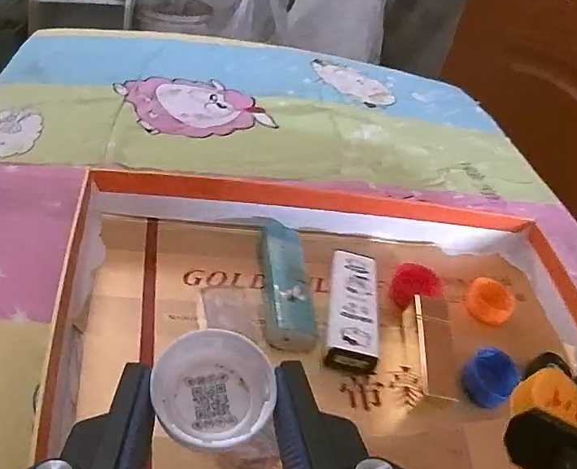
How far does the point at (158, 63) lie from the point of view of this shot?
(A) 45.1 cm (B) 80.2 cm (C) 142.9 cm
(A)
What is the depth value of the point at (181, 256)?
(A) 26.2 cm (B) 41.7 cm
(A)
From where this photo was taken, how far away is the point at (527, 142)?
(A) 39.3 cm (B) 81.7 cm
(B)
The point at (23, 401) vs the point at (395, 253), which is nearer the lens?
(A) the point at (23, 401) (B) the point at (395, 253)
(A)
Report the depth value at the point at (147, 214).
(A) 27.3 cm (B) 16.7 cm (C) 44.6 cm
(A)
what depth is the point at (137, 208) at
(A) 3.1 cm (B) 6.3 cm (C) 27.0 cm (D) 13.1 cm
(C)
